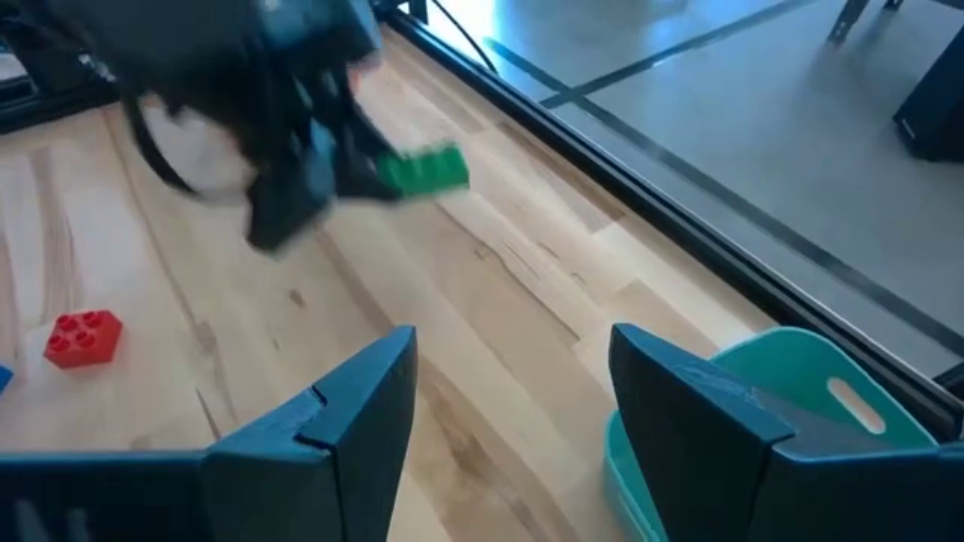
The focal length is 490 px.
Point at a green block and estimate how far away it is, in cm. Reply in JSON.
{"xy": [430, 172], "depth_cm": 35.4}
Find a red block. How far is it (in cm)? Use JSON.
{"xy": [82, 344], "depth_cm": 31.9}
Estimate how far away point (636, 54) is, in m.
2.250
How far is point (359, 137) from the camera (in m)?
0.342
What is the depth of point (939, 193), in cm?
170.2
